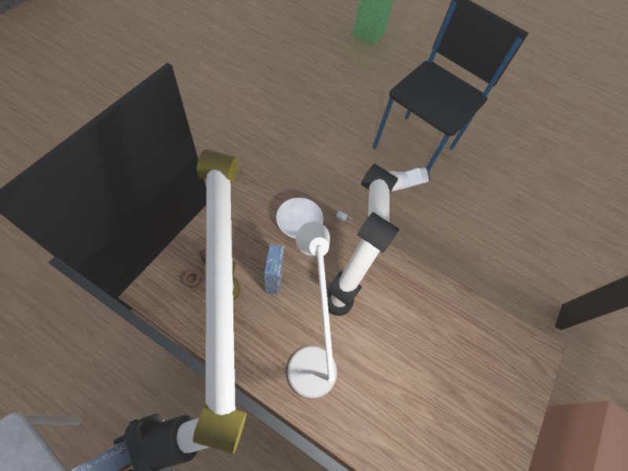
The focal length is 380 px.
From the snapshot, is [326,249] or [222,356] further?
[326,249]

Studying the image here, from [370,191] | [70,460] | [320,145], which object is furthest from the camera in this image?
[320,145]

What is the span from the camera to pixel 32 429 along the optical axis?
1.245 m

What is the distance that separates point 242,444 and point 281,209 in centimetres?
110.3

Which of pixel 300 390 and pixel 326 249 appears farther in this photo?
pixel 300 390

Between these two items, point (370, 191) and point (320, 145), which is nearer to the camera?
point (370, 191)

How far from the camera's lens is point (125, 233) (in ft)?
5.012

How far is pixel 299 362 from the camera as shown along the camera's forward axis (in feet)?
3.568

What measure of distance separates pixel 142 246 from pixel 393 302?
1133 mm

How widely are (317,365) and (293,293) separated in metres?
0.230

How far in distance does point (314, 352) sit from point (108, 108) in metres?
0.960

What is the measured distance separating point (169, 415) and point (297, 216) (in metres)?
1.121

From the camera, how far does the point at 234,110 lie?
8.414 feet

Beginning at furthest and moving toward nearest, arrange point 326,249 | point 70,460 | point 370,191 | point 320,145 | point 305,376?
1. point 320,145
2. point 70,460
3. point 305,376
4. point 370,191
5. point 326,249

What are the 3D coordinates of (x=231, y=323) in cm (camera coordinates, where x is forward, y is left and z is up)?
(66.4, 14.5, -15.5)

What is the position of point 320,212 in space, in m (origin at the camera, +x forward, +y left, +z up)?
(1.281, -0.023, 0.078)

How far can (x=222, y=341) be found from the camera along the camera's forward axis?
64.1 centimetres

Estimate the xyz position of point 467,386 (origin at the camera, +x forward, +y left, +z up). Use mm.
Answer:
(1117, -452, -445)

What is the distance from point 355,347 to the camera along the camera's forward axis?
1139 mm

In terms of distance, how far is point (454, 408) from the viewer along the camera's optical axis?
1.085 m

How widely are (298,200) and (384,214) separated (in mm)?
448

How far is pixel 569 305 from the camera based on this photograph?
204.3cm

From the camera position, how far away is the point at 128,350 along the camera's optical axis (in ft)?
5.940
